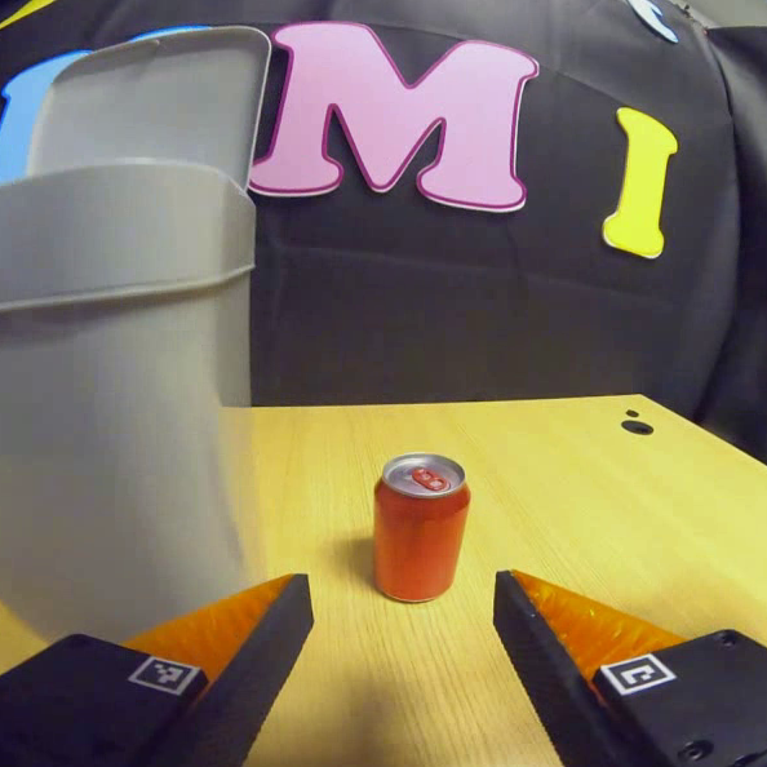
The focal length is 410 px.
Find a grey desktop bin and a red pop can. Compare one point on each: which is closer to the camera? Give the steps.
Grey desktop bin: at (56, 395), depth: about 9.5 cm
Red pop can: at (421, 528), depth: about 24.7 cm
Compare the depths: 9.5 < 24.7
Closer to the camera: grey desktop bin
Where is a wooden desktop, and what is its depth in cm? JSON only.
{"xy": [637, 524], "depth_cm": 37.2}
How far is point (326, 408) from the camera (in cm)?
61.3
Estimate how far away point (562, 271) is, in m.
0.557
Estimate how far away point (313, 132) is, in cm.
39.1
